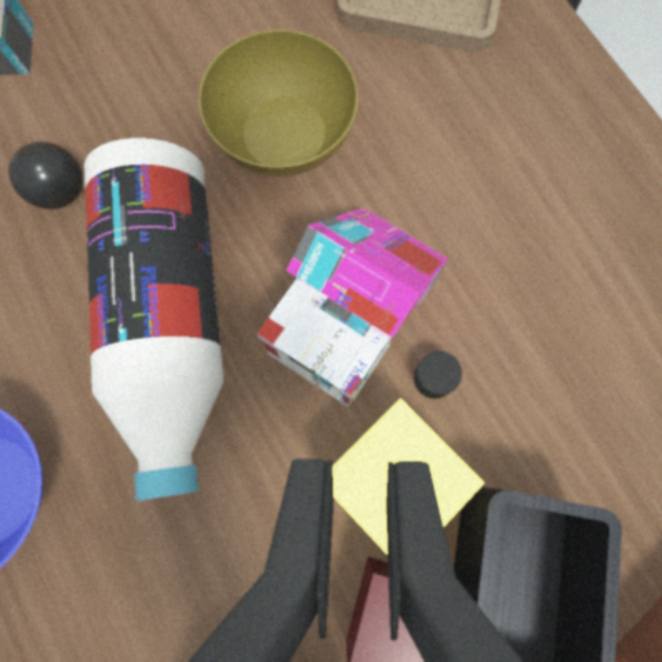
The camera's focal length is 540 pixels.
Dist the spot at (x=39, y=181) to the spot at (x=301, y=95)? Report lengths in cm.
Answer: ~16.8 centimetres
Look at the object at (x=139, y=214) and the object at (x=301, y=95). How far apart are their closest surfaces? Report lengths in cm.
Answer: ~1.3 centimetres
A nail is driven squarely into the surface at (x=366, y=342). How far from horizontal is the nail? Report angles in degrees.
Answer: ~90°
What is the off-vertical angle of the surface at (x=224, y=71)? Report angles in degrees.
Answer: ~16°
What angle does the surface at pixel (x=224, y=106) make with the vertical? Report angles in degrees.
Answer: ~33°
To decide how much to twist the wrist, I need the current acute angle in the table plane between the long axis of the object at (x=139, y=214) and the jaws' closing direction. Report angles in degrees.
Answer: ~81°
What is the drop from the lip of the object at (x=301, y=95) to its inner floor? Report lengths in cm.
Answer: ~3.6 centimetres
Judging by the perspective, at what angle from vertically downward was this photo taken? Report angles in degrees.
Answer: ~14°
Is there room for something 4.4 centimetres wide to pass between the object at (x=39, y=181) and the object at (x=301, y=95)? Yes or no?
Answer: yes
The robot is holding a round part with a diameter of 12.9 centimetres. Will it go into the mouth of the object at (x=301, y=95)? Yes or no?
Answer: no
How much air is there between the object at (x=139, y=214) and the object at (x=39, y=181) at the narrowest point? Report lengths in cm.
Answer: ~1.5 centimetres
